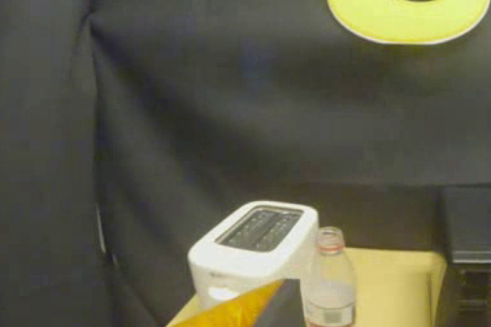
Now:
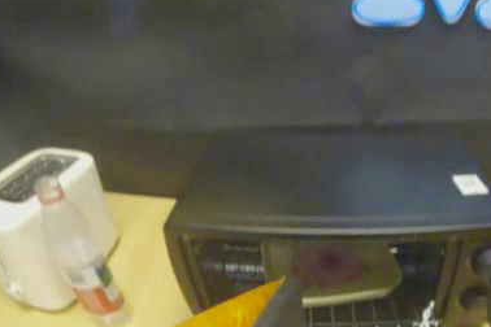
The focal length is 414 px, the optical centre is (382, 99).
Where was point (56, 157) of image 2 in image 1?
[276, 209]
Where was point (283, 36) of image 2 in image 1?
[489, 104]
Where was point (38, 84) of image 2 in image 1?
[231, 137]
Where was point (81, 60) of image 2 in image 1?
[286, 117]
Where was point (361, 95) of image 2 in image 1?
out of view
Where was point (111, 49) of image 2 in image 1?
[321, 109]
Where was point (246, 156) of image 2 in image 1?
[483, 207]
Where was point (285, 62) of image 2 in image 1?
[489, 126]
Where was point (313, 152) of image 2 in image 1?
out of view
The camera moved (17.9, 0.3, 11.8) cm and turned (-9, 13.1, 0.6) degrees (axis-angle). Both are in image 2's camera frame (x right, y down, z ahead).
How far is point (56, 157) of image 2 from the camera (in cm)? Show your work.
Match in image 1: (276, 209)
Lens distortion: too large to triangulate
Estimated depth ~ 46.4 cm
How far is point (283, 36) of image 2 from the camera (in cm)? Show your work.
Match in image 1: (489, 104)
Lens distortion: too large to triangulate
Estimated depth ~ 63.8 cm
